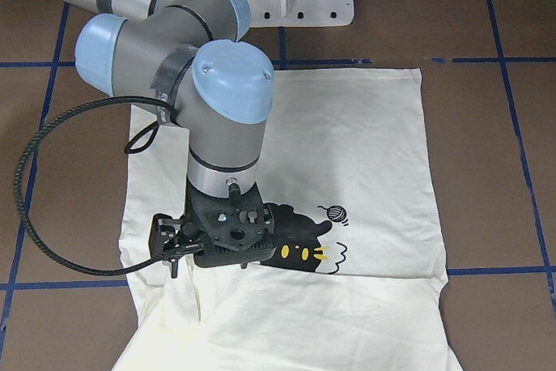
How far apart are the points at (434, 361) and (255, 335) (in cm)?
25.1
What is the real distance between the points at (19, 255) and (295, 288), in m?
0.414
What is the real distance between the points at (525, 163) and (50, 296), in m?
0.770
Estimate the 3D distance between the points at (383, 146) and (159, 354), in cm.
47.3
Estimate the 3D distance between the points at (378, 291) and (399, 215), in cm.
13.3
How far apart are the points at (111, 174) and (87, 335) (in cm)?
25.5
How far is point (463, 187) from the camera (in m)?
0.916
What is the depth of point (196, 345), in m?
0.782
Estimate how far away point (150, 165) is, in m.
0.893
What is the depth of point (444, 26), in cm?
105.8
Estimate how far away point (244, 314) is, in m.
0.804
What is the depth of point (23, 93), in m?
0.949
